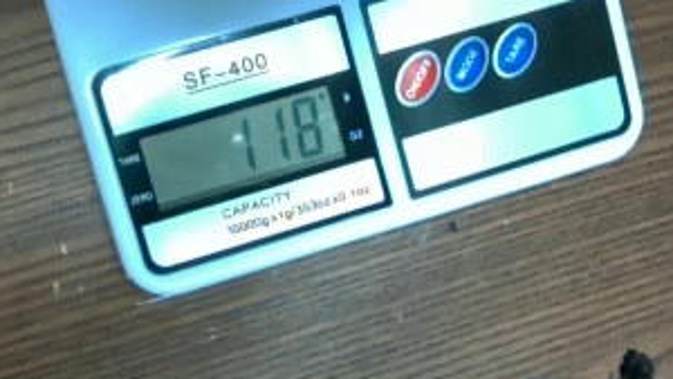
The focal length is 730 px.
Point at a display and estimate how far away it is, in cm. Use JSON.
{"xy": [268, 140], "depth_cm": 19.5}
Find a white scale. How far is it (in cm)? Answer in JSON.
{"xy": [337, 88], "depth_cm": 19.6}
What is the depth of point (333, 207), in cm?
19.8
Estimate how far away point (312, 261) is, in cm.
21.1
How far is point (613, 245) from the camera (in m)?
0.220
